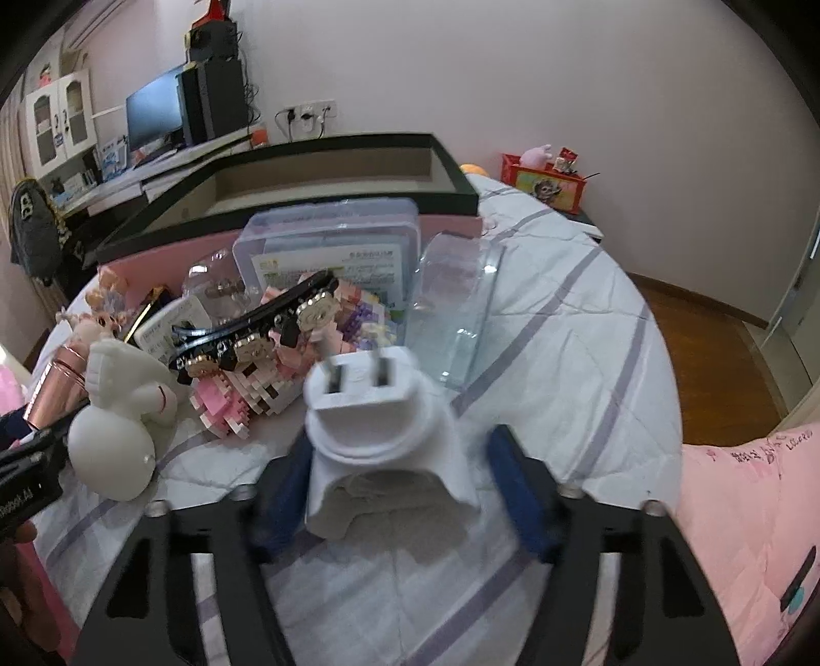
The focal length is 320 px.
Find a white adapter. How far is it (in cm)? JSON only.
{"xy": [383, 431], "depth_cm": 7.9}
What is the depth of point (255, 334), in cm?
10.5
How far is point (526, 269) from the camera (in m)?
0.201
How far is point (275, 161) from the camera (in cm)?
31.2
